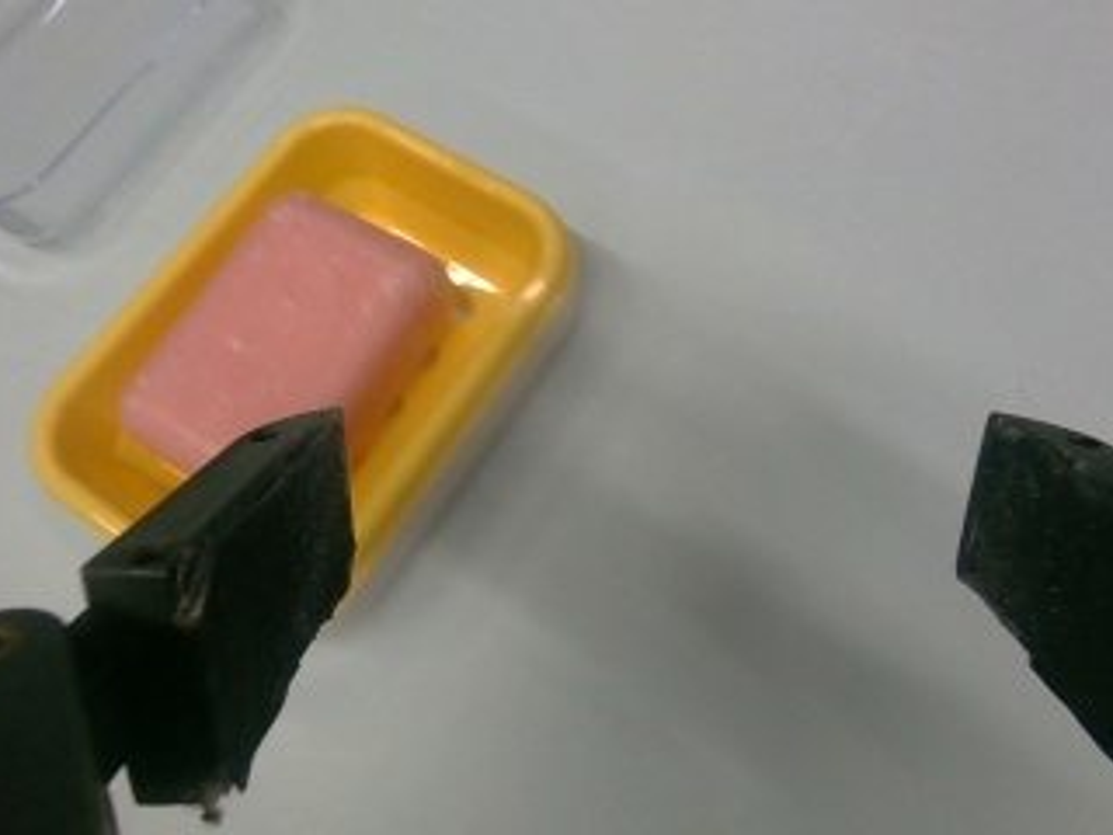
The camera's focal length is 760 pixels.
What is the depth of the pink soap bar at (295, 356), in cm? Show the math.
True size ≈ 5.5 cm
Edge pixels: (205, 286), (378, 421)
Apparent size = √((378 - 205)² + (421 - 286)²) = 219 px
Distance from the camera = focal length · true size / apparent size = 760 · 5.5 / 219 = 19.1 cm
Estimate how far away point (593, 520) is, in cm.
20.5
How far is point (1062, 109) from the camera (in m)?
0.243
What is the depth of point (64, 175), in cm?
25.1
